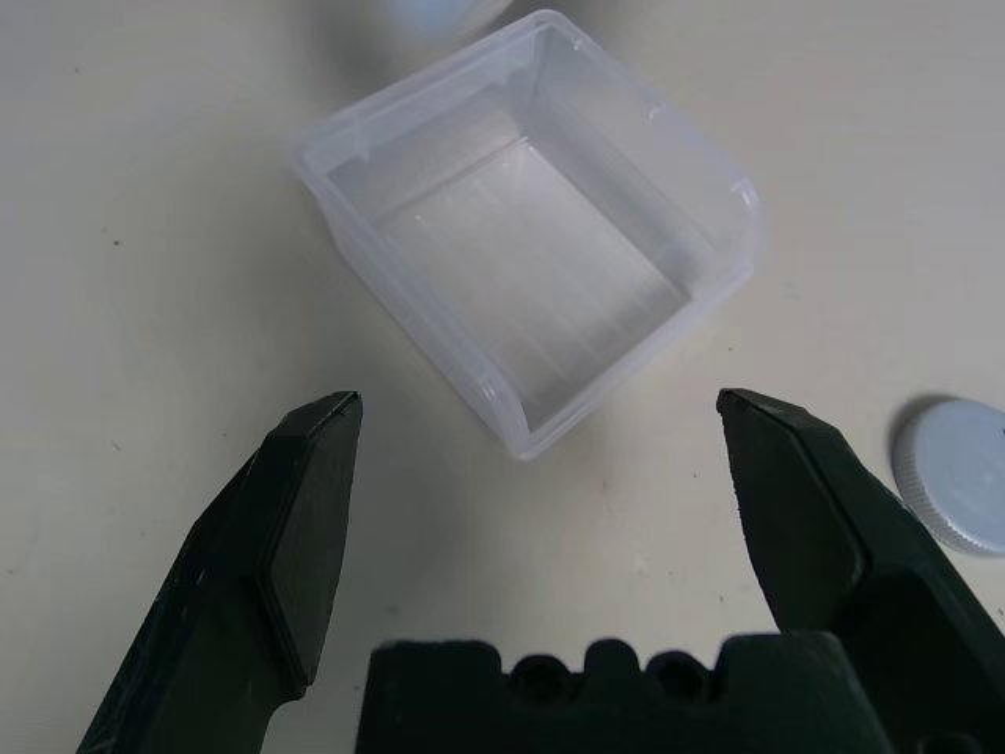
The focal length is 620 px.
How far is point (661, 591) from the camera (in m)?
0.169
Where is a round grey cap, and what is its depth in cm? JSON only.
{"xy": [957, 470], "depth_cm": 18.8}
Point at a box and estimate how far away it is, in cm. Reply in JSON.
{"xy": [525, 220], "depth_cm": 21.2}
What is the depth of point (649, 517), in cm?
17.7
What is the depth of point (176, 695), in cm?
6.5
